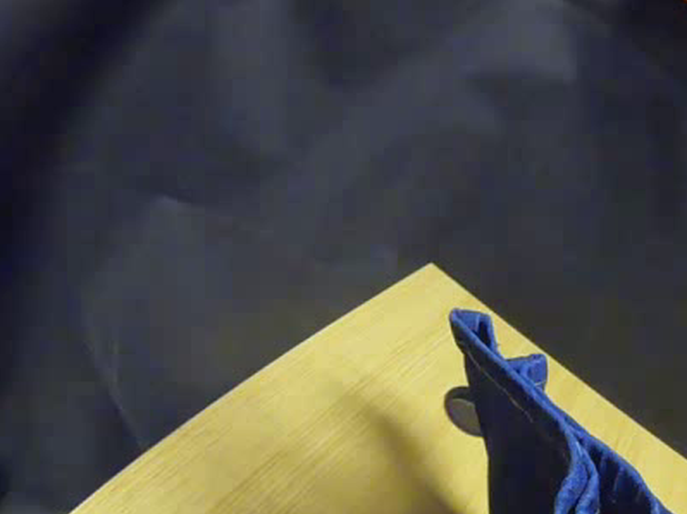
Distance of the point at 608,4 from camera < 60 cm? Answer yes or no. yes
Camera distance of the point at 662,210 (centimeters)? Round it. about 38 cm
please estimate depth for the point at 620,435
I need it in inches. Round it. about 18 in
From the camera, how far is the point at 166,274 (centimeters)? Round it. about 69 cm
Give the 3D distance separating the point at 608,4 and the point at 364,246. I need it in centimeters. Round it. about 35 cm
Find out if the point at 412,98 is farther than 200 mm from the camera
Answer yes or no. yes
